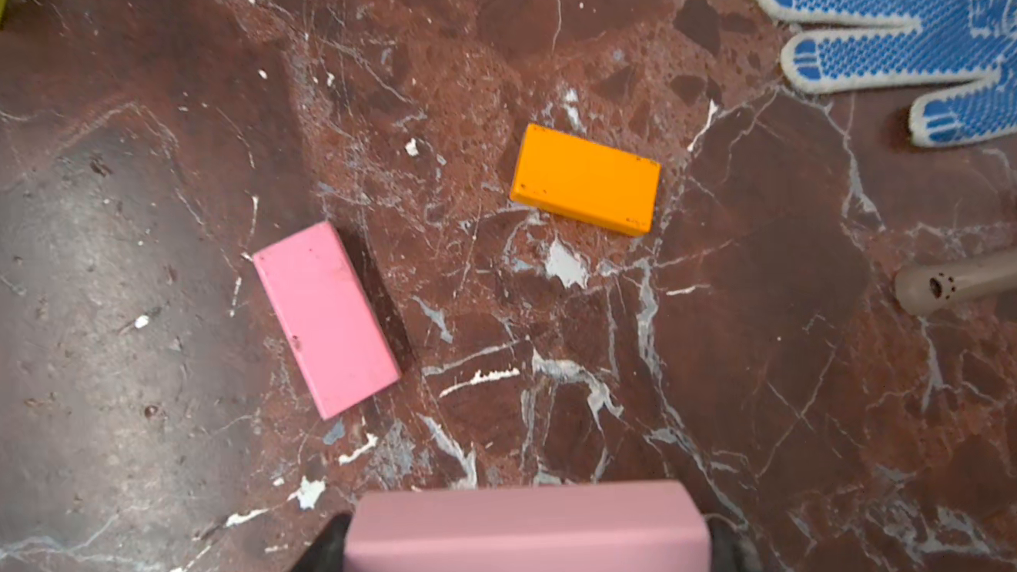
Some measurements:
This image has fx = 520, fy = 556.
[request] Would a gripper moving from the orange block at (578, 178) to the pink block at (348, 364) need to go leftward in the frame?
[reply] Yes
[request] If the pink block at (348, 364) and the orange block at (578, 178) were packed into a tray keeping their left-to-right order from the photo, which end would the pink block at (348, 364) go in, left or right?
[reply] Left
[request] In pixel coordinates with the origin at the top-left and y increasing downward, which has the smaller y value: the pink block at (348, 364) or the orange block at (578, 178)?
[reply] The orange block
